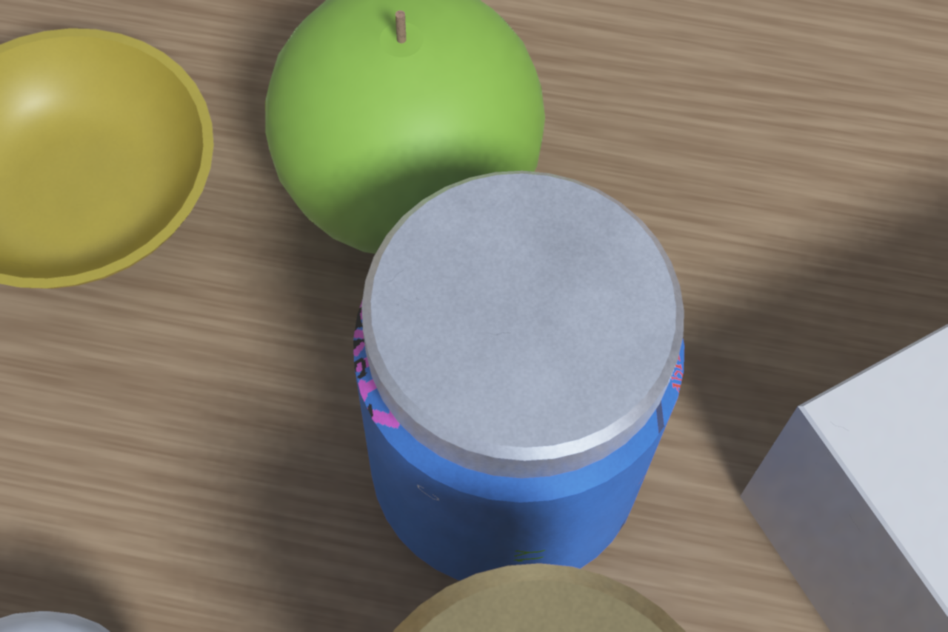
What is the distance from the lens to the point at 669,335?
274 millimetres

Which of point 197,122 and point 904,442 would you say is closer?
point 904,442

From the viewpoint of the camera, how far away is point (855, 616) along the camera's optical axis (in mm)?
327

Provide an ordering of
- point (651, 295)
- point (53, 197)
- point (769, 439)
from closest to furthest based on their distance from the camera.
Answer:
point (651, 295) < point (769, 439) < point (53, 197)

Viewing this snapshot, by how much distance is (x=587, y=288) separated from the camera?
0.278 m

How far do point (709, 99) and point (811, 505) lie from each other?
153 mm

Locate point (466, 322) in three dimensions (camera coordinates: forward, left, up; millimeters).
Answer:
(274, 1, -1)

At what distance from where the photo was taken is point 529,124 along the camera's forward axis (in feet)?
1.160

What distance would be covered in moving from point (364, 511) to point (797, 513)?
11.5 centimetres

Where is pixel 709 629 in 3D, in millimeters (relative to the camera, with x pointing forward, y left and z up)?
(347, -62, -83)

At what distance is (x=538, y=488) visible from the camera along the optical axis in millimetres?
277

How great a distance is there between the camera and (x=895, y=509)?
291 mm

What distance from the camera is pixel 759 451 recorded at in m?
0.369

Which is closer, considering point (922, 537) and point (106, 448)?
point (922, 537)

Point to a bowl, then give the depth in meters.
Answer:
[93,155], 0.403 meters

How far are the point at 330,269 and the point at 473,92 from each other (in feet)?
0.264

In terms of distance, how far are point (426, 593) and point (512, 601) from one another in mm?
127

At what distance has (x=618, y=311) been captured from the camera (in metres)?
0.276
